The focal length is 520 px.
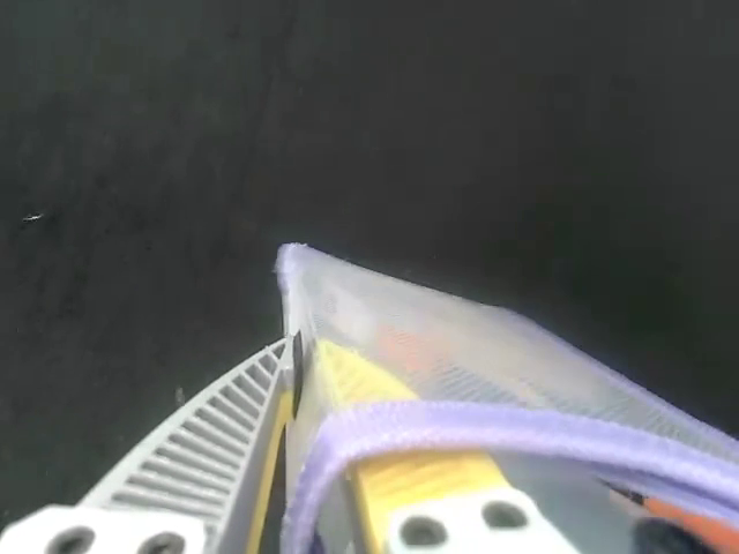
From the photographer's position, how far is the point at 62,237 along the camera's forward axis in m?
0.271

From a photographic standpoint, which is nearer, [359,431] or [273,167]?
[359,431]

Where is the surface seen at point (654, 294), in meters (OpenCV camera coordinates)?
(0.167, 0.014, 0.296)

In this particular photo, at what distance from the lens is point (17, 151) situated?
269mm

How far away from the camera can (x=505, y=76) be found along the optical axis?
0.289m

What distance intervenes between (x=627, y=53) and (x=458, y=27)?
0.317 ft

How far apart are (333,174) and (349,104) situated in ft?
0.127

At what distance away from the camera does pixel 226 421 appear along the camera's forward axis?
9.3 cm

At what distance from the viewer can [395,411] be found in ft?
0.297

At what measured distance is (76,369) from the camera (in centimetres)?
27.1

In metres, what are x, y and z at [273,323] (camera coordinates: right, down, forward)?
(-0.045, 0.029, 0.279)

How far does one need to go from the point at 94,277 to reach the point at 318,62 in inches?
6.38

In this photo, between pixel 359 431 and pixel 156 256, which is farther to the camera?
pixel 156 256

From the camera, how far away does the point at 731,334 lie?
0.984 ft

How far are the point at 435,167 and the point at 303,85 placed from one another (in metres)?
0.083

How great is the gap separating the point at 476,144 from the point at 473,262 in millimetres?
64

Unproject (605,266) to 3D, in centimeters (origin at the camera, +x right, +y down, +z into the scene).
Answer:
(13.9, -0.2, 29.4)

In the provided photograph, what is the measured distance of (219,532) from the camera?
70 mm

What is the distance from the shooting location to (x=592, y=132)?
0.293 m

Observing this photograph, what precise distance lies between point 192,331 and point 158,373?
2.7 cm

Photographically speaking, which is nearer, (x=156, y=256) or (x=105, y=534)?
(x=105, y=534)
